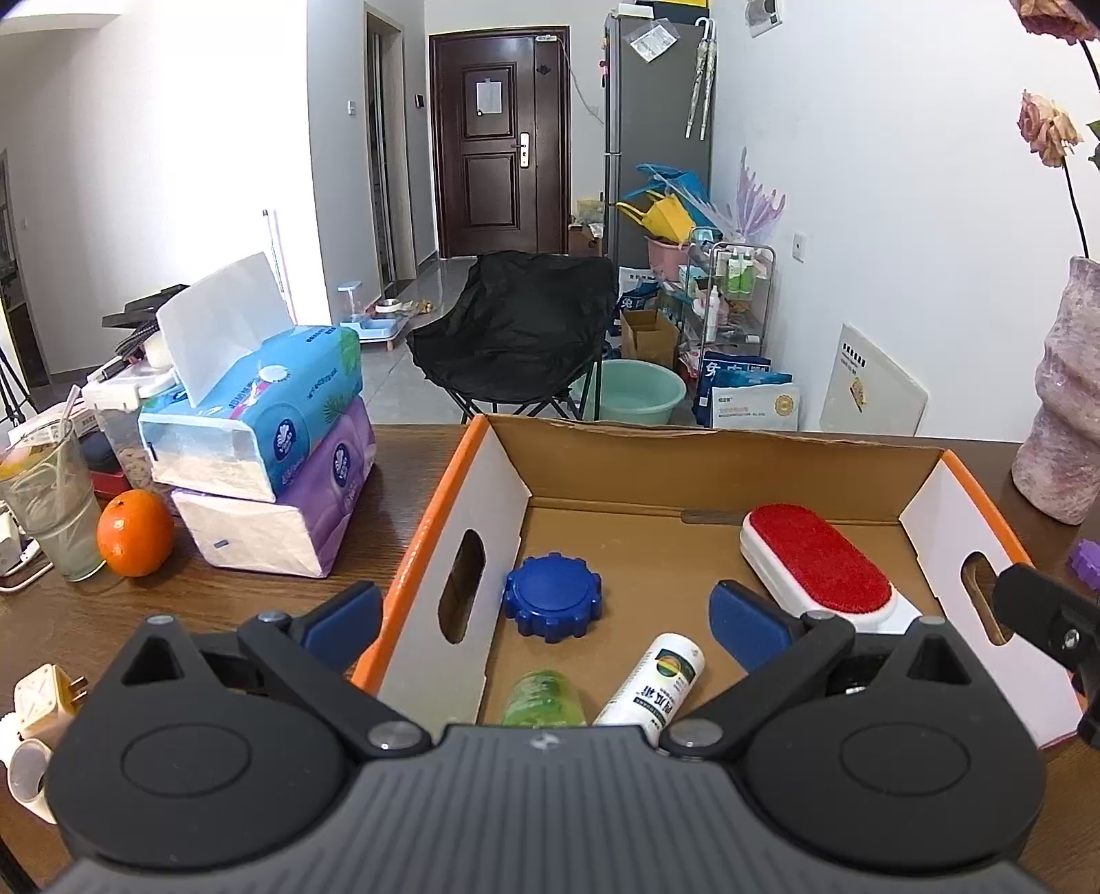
Were the small bottle at x=658, y=684 swapped with the orange at x=135, y=535, would the small bottle at x=658, y=684 move toward the right side of the frame?
[A] no
[B] yes
=> A
Would a robot that believes the blue lid is further left than the orange at x=135, y=535 in this view be mistaken?
[A] yes
[B] no
=> A
If you slide a card upward over the picture from the bottom, which of the orange at x=135, y=535 or the small bottle at x=658, y=684 disappears sooner?
[A] the small bottle
[B] the orange
=> A
